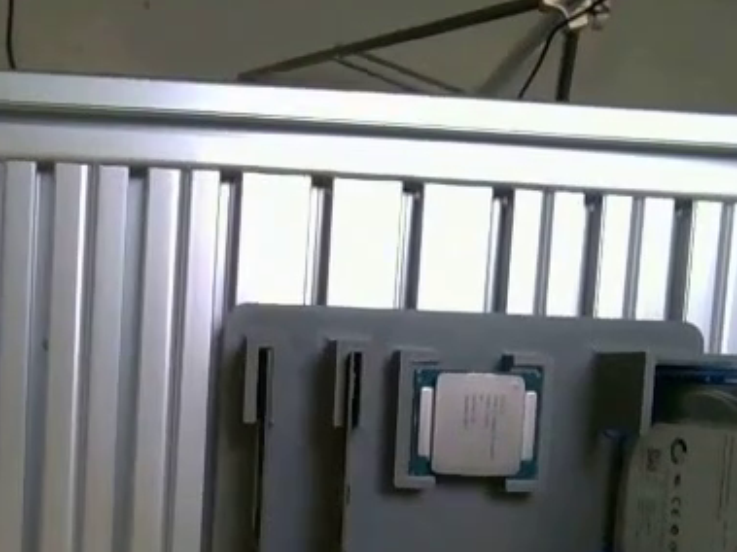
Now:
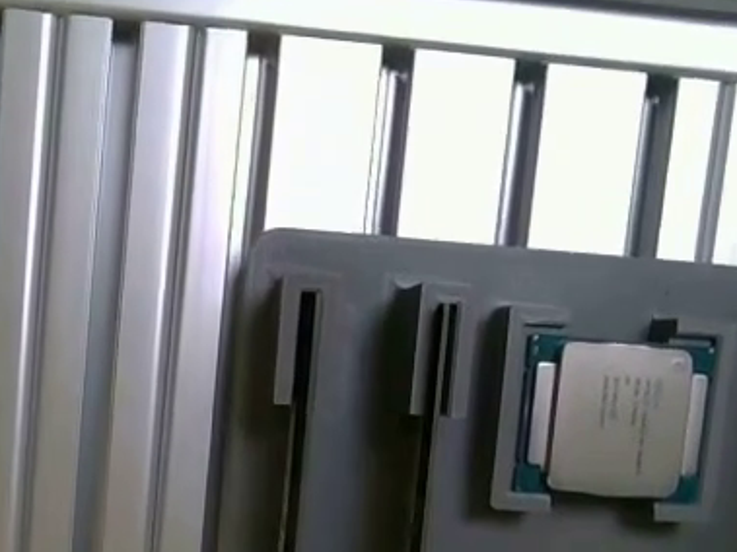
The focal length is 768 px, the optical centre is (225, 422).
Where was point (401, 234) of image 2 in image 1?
[329, 302]
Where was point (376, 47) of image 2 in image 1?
[306, 178]
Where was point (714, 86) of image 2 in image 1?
[539, 194]
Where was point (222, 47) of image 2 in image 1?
[203, 182]
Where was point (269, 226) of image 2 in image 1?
[239, 301]
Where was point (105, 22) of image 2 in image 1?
[123, 169]
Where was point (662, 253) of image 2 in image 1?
[509, 307]
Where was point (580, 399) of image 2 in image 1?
[450, 411]
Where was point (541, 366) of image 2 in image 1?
[423, 390]
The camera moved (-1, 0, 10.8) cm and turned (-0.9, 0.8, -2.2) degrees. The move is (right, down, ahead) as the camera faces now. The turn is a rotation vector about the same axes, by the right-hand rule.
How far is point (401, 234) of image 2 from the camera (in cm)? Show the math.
Same point in image 1: (329, 302)
Lens distortion: small
Corrected for the turn = (329, 302) rotated by (0.9, -0.8, 2.2) degrees = (323, 294)
Shift in x = 323 - 401 = -78 px
Pixels from centre = 323 - 225 = 98 px
Depth = (focal length × move right - pixels from centre × move ahead) / shift = (768 × (-1) - 98 × 10.8) / (-78) = (-768 - 1058.4) / (-78) = -1826.4 / (-78) = 23.4 cm
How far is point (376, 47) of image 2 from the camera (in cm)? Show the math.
Same point in image 1: (306, 178)
Lens distortion: small
Corrected for the turn = (306, 178) rotated by (0.9, -0.8, 2.2) degrees = (305, 168)
Shift in y = 168 - 47 = 121 px
Pixels from centre = 168 - 422 = -254 px
Depth = (focal length × move down - pixels from centre × move ahead) / shift = (768 × 0 - (-254) × 10.8) / 121 = (0 - (-2743.2)) / 121 = 2743.2 / 121 = 22.7 cm
